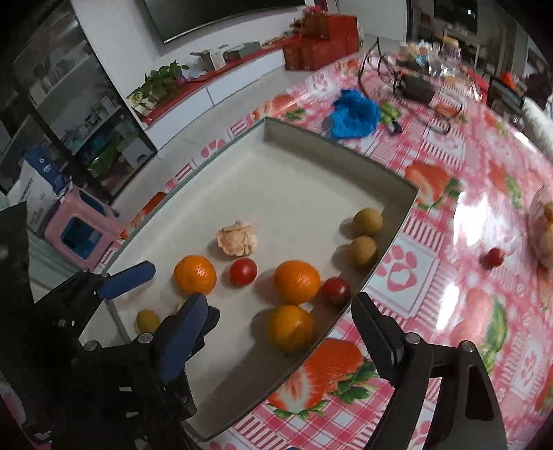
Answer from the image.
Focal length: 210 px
**Question:** Tell me the distance from the viewpoint to the orange at x=290, y=327.
(a) 0.207 m (b) 0.134 m (c) 0.087 m (d) 0.319 m
**Answer:** (b)

**Question:** What's the camera-distance offset of the spot at pixel x=311, y=213 beyond the tomato at x=335, y=291?
(a) 0.032 m (b) 0.058 m (c) 0.103 m (d) 0.018 m
**Answer:** (b)

**Question:** Measure the straight-line distance from the orange at x=290, y=327 to the tomato at x=335, y=291.
(a) 0.159 m (b) 0.043 m (c) 0.083 m (d) 0.306 m
**Answer:** (b)

**Question:** I want to know how far the spot at pixel x=355, y=330 is from the camera.
(a) 0.154 m (b) 0.104 m (c) 0.070 m (d) 0.047 m
**Answer:** (a)

**Question:** Judging by depth only, is the spot at pixel x=443, y=334 nearer to the viewer than the spot at pixel x=129, y=330?
(a) No (b) Yes
**Answer:** (b)

**Question:** Camera distance of the spot at pixel x=280, y=113?
(a) 0.291 m (b) 0.155 m
**Answer:** (a)

